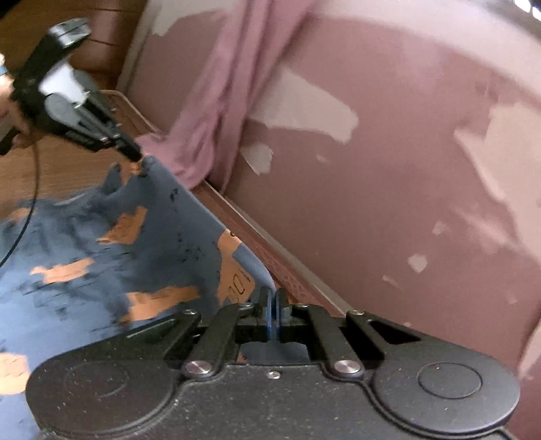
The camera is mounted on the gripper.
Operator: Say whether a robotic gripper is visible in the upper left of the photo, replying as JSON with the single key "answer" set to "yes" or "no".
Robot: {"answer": "yes"}
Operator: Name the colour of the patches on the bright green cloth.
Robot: The cloth is blue rather than bright green, and its patches are orange.
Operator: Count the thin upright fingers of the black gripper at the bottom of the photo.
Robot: The black gripper has two thin upright fingers.
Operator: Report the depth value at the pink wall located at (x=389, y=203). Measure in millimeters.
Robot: ~350 mm
